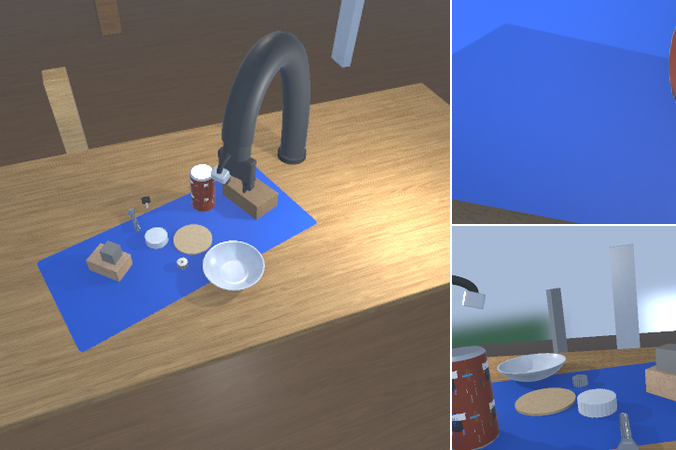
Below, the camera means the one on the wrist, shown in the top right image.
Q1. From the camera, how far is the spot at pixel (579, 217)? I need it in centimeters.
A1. 18.8

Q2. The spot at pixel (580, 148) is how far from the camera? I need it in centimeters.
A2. 18.1

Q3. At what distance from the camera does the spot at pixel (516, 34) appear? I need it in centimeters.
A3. 16.8

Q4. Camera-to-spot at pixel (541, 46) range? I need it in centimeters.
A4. 17.0

